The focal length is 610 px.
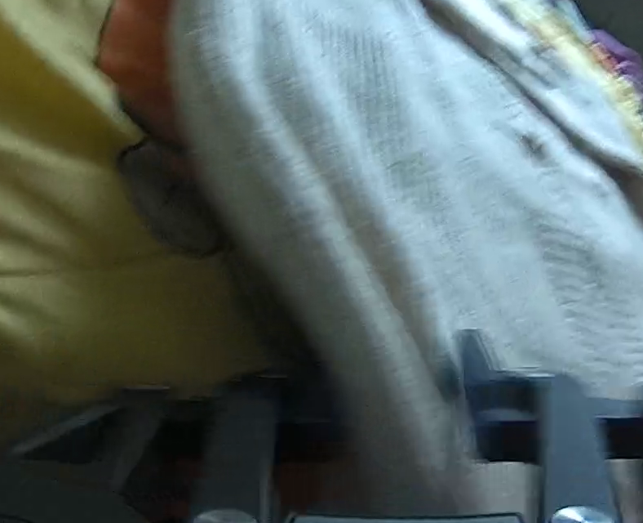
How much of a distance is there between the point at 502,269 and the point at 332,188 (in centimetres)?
12.9

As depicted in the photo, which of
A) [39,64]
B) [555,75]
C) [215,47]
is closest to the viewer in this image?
[39,64]

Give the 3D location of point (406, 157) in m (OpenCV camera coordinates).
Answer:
(0.033, -0.041, 0.237)

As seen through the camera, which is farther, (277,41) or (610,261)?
(610,261)

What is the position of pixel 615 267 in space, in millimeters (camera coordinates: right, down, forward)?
(179, 7, 345)

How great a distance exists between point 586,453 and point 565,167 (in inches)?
15.13

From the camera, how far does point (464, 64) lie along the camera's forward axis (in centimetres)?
38.5

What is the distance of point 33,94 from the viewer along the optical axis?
13.1cm

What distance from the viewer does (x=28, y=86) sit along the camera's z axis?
0.425ft

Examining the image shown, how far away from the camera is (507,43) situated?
46.2cm

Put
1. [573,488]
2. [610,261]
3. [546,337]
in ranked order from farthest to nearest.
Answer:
[610,261] > [546,337] > [573,488]

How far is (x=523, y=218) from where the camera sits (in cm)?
28.9

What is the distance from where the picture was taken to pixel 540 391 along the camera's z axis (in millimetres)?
92

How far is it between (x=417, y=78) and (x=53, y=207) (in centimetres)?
21.3

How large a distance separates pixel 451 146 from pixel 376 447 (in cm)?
19.9

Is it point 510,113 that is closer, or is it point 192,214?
point 192,214

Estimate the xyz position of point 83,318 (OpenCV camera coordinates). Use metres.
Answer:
(-0.049, 0.012, 0.118)

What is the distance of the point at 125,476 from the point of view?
7.3cm

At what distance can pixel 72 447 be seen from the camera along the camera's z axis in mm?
83

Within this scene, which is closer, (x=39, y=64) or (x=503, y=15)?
(x=39, y=64)

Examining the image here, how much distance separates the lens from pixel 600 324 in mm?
285

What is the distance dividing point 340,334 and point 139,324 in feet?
0.145
